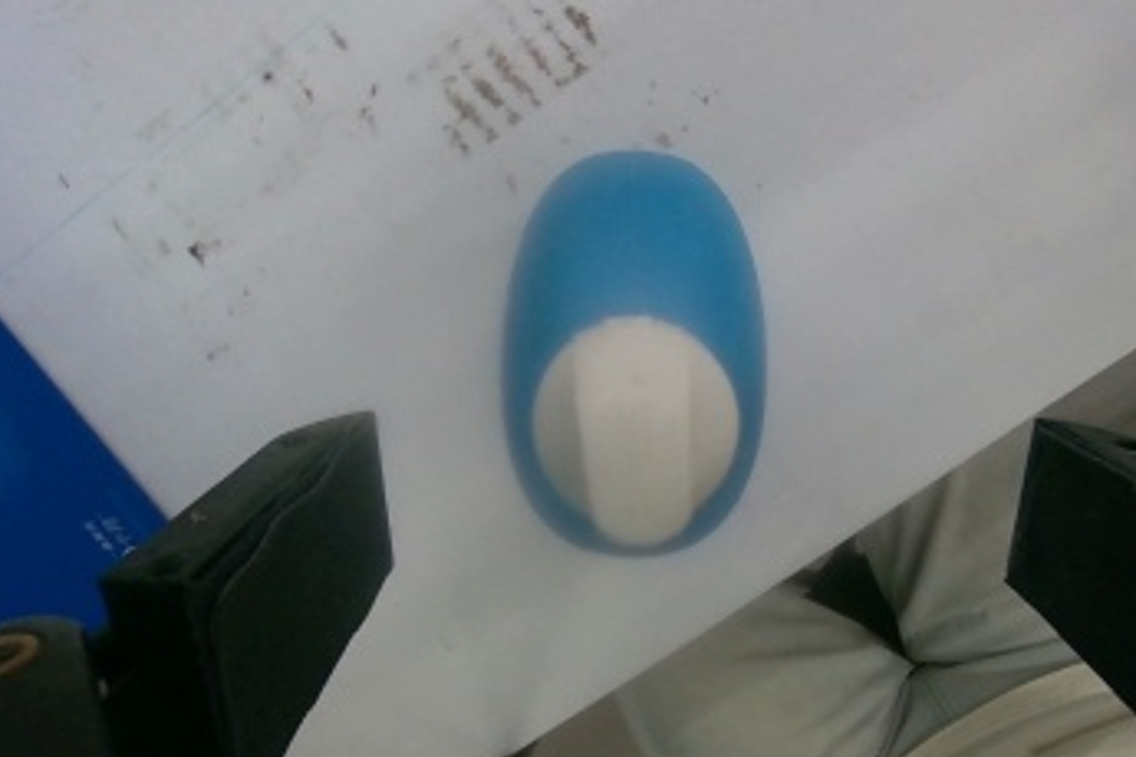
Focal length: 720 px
<question>Please check if the white cap at column 637, row 403's width goes beyond 2 cm.</question>
<answer>yep</answer>
<question>Quick one: depth of the white cap at column 637, row 403, in centimetres?</question>
<answer>10.4 cm</answer>
